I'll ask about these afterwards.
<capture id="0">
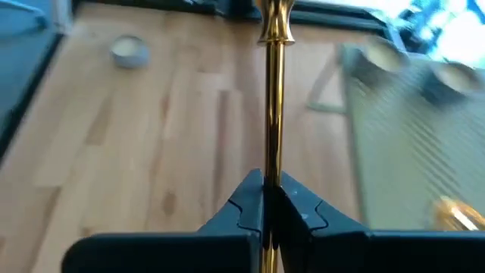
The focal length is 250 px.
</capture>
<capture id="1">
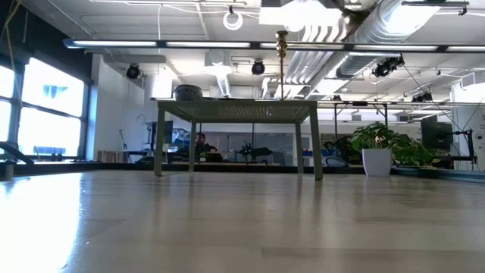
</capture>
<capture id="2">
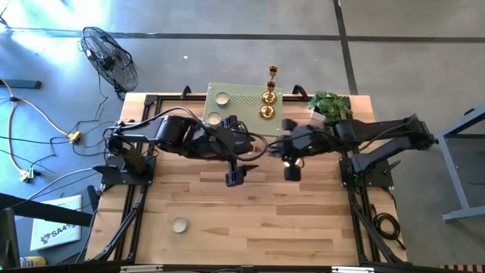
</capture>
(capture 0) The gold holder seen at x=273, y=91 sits 83mm from the camera.
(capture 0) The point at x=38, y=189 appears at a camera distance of 357mm.
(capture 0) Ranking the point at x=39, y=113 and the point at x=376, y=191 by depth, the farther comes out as the point at x=39, y=113.
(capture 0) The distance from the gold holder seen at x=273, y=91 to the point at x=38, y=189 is 429mm.
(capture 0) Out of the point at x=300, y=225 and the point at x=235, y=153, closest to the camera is the point at x=300, y=225.
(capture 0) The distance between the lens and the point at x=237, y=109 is 470mm.
